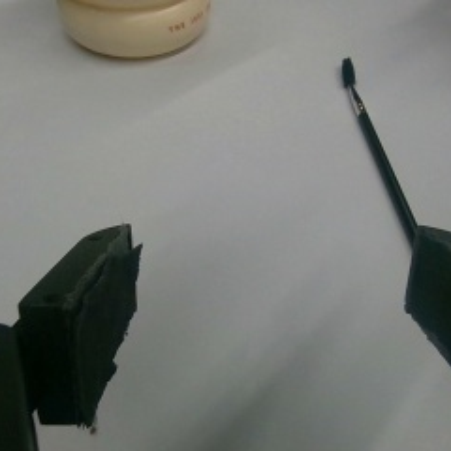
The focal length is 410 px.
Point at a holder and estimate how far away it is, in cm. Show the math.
Position in the image: (134, 25)
Edges: (66, 30), (203, 30)
Span in the image = 203 - 66 = 137 px
Real span ≈ 8.9 cm
Depth = focal length · real span / span in the image = 410 · 8.9 / 137 = 26.6 cm
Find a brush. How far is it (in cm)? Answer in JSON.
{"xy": [378, 149], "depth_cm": 23.2}
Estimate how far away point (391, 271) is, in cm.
18.7
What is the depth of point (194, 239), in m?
0.19
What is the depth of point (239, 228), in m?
0.20
